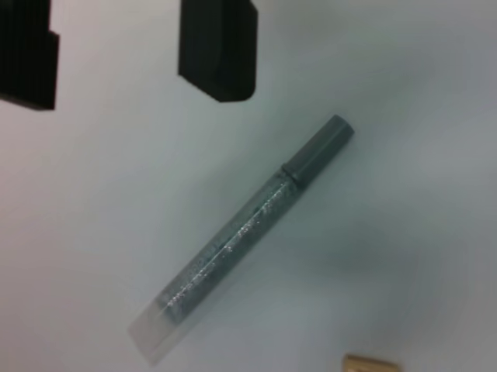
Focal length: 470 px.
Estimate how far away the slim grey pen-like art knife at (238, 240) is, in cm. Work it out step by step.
Physical span ≈ 13.3 cm
Opposite edges: (139, 350), (346, 122)
Span in pixels = sqrt((346 - 139)^2 + (350 - 122)^2) = 308 px
Distance from the camera = focal length * physical span / span in pixels = 470 * 13.3 / 308 = 20.3 cm
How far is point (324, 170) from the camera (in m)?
0.203
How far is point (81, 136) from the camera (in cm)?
23.0
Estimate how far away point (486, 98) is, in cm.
19.3
